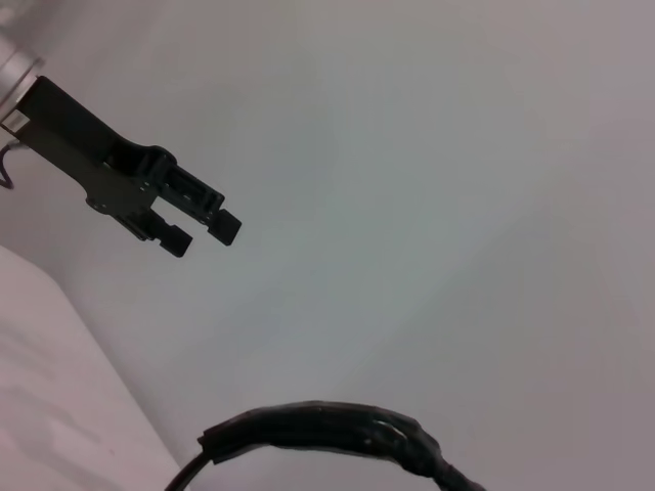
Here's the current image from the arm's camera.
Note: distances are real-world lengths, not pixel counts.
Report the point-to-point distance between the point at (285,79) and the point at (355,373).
Roughly 38.6 centimetres.
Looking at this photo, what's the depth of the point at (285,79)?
Roughly 76.1 centimetres.
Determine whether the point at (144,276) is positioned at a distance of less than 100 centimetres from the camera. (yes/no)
Yes.
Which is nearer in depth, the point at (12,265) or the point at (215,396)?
The point at (215,396).
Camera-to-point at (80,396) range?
Roughly 61.7 centimetres.
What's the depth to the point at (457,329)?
Roughly 52.4 centimetres.
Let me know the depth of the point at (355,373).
Roughly 56.0 centimetres.
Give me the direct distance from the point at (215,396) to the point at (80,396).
Roughly 13.0 centimetres.
